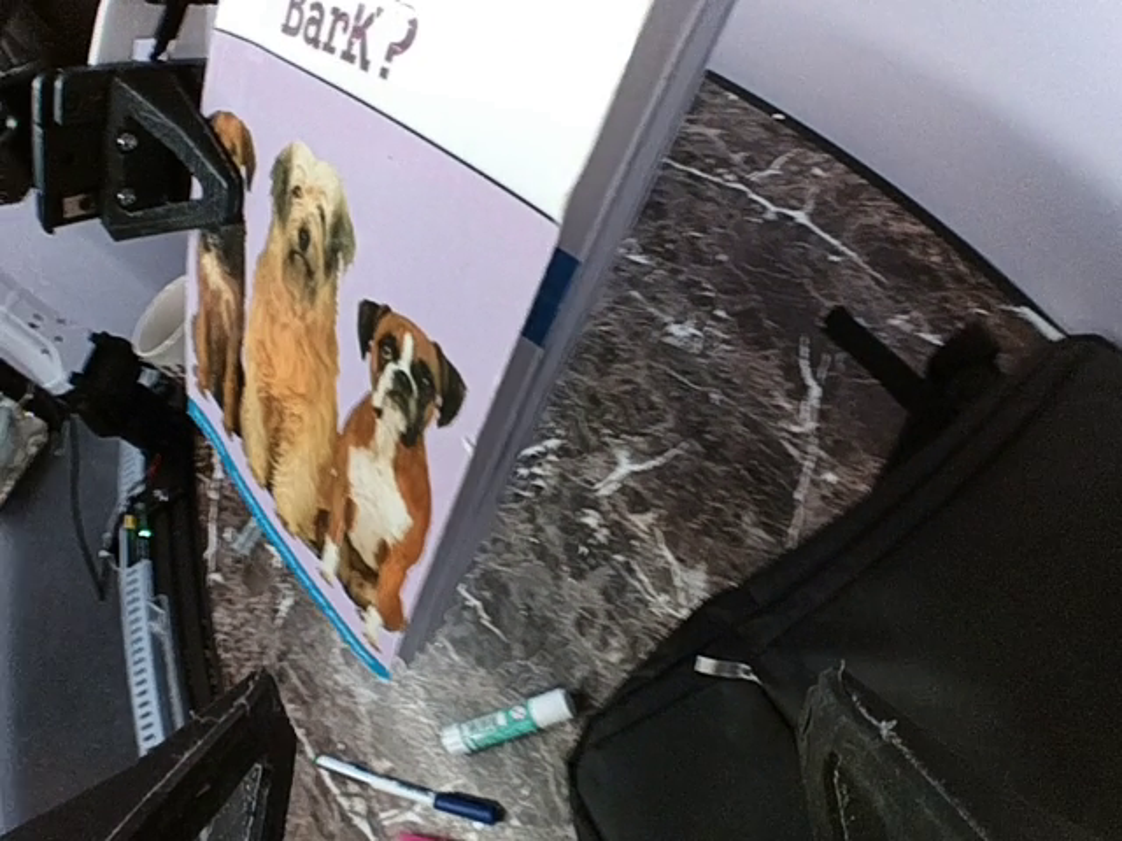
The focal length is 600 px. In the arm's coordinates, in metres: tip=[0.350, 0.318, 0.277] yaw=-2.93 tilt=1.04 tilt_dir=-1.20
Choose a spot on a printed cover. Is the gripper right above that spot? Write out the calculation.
Printed cover: pixel (356, 319)
Going straight down, the gripper lands at: (660, 748)
Error right in the image ≈ -0.039 m
Error up in the image ≈ 0.083 m
Image right, in the arm's axes = (cos(yaw), sin(yaw)) = (cos(-2.93), sin(-2.93)) = (-0.978, -0.210)
Image up, in the arm's axes = (-sin(yaw), cos(yaw)) = (0.210, -0.978)
Move = error right × image right + error up × image up = -0.039 × (-0.978, -0.210) + 0.083 × (0.210, -0.978) = (0.056, -0.073) m
New position = tip + move = (0.350, 0.318) + (0.056, -0.073) = (0.406, 0.245) m
Distance to move = √(0.056² + (-0.073)²) = 0.092 m
Lined up (within 0.02 m)? 0.092 ≥ 0.02, so no
